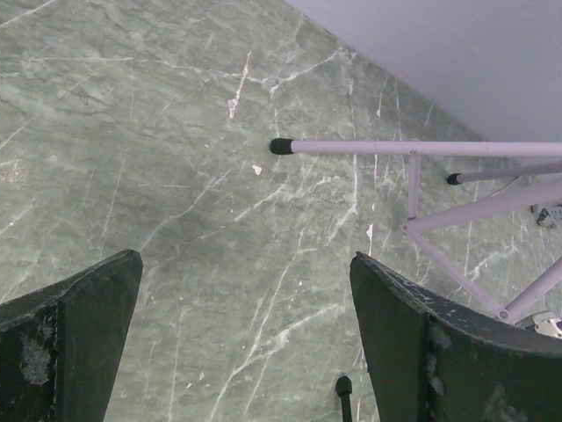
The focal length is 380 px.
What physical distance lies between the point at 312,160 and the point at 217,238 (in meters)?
0.171

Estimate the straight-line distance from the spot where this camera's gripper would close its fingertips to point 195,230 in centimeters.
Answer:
23.3

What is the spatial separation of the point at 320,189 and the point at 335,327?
166 millimetres

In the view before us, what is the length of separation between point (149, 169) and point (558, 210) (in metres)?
0.848

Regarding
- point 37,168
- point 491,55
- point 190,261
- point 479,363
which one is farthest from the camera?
point 491,55

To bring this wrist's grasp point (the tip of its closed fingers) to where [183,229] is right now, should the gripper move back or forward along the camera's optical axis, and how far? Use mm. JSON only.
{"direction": "forward", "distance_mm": 216}

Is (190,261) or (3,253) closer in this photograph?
(3,253)

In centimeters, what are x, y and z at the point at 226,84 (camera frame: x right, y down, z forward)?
(-6.4, -14.7, 43.9)

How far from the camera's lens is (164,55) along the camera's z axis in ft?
1.325

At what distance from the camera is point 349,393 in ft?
1.347

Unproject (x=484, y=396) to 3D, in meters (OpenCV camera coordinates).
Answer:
(0.033, 0.030, 0.063)

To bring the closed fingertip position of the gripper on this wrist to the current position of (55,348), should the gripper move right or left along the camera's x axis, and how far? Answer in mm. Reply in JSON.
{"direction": "left", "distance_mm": 38}

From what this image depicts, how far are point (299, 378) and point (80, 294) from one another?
0.339m

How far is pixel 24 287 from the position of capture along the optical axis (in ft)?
0.917

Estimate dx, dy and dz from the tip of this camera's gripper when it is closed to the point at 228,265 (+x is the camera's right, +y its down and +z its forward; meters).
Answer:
(-0.039, 0.036, 0.232)

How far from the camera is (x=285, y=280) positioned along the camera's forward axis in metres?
0.414

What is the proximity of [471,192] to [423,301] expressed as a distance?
2.131ft

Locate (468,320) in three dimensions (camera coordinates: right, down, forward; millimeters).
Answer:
(40, 24, 84)

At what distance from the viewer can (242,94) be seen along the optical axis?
0.449m

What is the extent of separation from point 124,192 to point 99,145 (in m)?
0.049

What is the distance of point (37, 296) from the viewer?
9.2cm

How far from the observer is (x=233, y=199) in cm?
40.4

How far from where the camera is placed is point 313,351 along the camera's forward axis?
0.410m

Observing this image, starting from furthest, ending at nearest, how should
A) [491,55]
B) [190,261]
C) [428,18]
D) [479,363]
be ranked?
[491,55] > [428,18] > [190,261] > [479,363]

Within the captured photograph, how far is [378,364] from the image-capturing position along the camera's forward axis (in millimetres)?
115

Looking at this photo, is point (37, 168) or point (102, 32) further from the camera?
point (102, 32)

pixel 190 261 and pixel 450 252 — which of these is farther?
pixel 450 252
